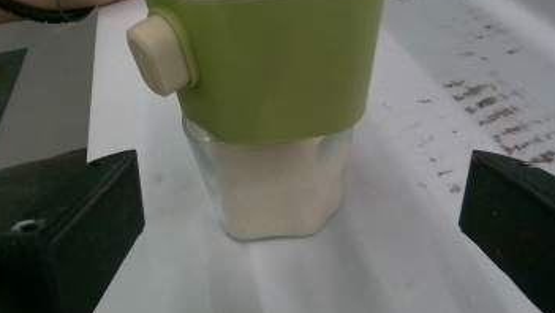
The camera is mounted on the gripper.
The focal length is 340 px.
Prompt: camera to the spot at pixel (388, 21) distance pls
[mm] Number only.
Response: 273

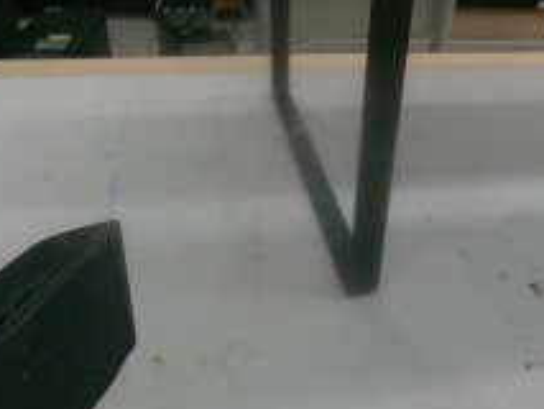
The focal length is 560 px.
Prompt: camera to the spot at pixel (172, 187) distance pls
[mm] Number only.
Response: 282

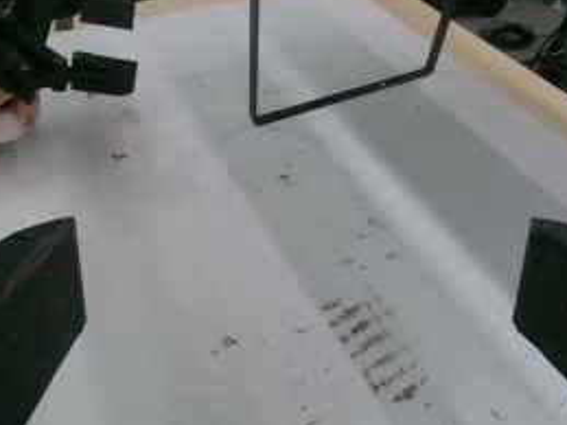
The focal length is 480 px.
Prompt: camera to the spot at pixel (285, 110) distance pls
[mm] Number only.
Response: 431

